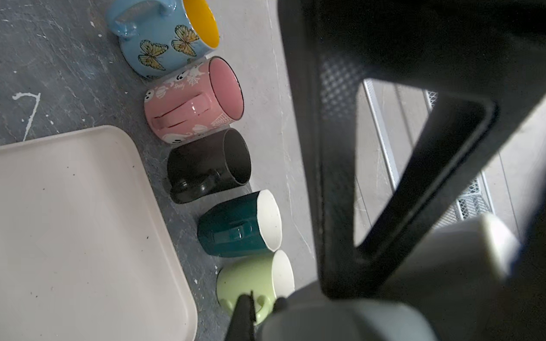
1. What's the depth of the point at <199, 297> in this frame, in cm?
approx. 42.6 centimetres
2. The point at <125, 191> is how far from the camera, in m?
approx. 0.339 metres
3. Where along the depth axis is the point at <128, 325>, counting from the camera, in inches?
approx. 12.3 inches
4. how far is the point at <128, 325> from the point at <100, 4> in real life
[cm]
approx. 36.9 centimetres
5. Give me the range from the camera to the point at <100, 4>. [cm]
approx. 36.3 centimetres
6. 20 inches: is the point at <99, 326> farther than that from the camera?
nope
